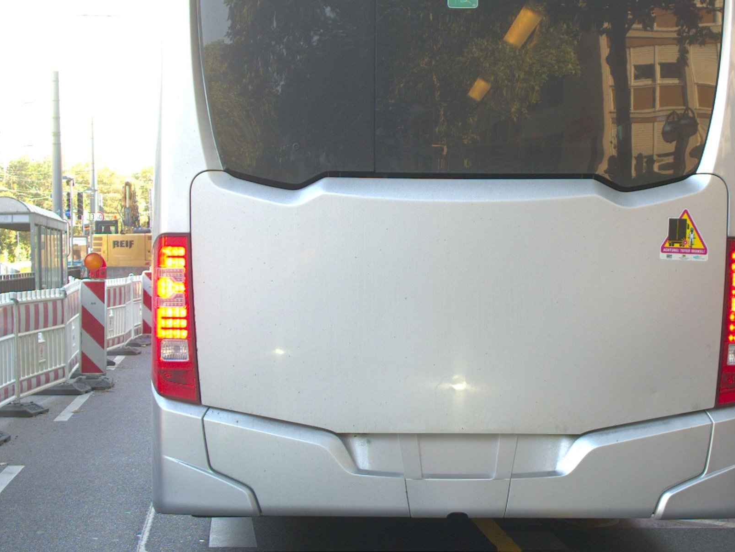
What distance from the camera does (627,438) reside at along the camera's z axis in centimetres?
631

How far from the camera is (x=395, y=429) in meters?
6.26

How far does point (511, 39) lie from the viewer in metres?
6.23

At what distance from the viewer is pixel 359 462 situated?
248 inches

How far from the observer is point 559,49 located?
20.4 feet

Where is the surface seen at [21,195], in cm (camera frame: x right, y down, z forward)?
(-1015, -234, 4615)

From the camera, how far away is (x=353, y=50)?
20.4ft

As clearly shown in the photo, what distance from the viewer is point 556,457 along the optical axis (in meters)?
6.31

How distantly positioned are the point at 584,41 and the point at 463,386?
4.73ft

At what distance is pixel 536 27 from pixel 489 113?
0.39 metres

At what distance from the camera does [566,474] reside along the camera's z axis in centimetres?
627

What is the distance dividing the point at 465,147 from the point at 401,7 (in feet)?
2.00

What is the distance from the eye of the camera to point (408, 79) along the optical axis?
631cm

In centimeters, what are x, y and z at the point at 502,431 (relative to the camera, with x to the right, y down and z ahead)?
(54, 62, 630)

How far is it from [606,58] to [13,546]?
3.92m

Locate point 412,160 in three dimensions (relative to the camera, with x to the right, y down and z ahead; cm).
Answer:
(18, -46, 629)

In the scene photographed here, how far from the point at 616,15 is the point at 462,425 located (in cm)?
174

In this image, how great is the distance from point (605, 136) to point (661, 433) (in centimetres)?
120
